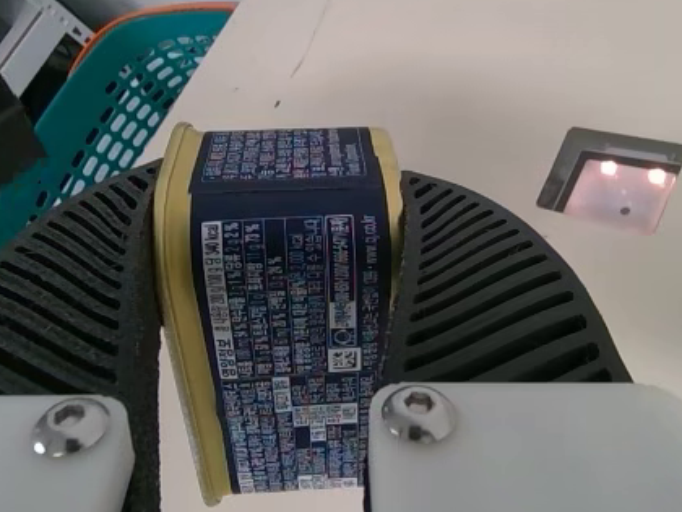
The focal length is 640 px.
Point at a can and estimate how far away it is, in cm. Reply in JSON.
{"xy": [273, 220], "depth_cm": 11.1}
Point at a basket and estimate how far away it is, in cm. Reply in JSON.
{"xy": [129, 73], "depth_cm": 86.5}
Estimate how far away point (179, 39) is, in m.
0.84
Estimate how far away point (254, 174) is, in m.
0.12
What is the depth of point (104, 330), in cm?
8.3
